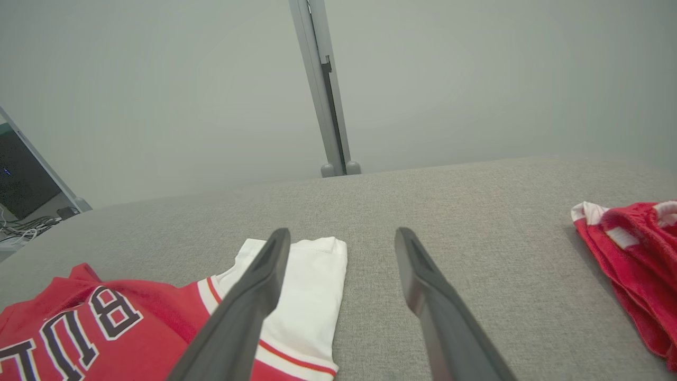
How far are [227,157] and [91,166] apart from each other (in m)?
0.507

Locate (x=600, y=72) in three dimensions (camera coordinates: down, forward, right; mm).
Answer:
(-298, 521, 559)

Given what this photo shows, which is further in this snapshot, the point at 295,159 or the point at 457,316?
the point at 295,159

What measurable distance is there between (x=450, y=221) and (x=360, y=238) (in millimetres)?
97

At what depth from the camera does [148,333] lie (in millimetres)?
175

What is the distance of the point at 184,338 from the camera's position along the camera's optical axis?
18.3 centimetres

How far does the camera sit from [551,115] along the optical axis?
0.589 metres

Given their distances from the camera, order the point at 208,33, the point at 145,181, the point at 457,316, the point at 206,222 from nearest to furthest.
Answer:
1. the point at 457,316
2. the point at 206,222
3. the point at 208,33
4. the point at 145,181

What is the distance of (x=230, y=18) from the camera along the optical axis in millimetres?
557

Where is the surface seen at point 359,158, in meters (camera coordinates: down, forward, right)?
(-0.152, 0.729, 0.060)

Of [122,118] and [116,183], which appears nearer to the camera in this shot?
[122,118]

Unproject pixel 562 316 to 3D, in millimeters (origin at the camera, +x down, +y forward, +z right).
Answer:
(73, 176, 157)

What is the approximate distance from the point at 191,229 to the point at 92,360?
21.4cm

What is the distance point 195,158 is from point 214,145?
8.7 centimetres

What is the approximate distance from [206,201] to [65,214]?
1504 mm

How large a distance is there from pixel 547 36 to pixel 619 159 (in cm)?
33.4

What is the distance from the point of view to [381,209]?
31.2 cm

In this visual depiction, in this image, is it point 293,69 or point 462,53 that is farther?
point 293,69

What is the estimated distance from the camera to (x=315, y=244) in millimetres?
253

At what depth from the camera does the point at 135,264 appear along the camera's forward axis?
31.4cm

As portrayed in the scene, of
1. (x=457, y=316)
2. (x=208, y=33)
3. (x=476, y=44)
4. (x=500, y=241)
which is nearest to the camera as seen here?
(x=457, y=316)

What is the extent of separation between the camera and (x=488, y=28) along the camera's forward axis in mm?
508

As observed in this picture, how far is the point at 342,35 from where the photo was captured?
551 millimetres
